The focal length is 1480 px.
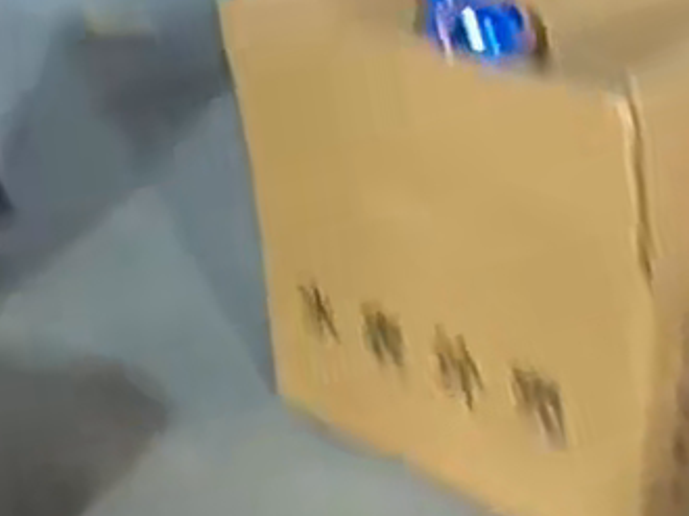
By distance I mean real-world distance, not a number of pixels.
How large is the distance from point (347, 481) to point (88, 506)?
237mm

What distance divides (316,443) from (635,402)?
0.324 metres

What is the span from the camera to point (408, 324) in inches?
50.90

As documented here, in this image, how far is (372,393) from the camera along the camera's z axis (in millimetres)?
1331

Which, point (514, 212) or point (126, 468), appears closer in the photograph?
point (514, 212)

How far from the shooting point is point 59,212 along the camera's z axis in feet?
6.830

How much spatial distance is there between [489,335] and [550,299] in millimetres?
77

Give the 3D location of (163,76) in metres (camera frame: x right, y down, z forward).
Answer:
(-0.259, -0.260, 2.099)

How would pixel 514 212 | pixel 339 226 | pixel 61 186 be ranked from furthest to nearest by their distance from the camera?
pixel 61 186 > pixel 339 226 > pixel 514 212

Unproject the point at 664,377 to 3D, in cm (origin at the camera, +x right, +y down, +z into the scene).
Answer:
(24.1, 8.9, 115.9)

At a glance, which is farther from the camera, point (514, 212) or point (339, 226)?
point (339, 226)

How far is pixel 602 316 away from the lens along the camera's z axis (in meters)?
1.146

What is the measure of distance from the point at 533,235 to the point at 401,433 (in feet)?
0.798

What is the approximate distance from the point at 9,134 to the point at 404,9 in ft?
3.260

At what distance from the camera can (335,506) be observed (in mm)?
1289

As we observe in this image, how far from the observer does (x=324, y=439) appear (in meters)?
1.359

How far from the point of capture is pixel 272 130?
1.310 m

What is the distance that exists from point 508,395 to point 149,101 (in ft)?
3.306

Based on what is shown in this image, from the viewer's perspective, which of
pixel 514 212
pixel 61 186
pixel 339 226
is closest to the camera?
pixel 514 212

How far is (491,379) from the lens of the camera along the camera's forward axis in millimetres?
1245

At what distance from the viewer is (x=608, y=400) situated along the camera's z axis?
1.172 metres

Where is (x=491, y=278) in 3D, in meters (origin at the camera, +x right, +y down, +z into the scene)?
(0.118, 0.016, 1.220)

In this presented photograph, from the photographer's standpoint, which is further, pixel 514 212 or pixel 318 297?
pixel 318 297
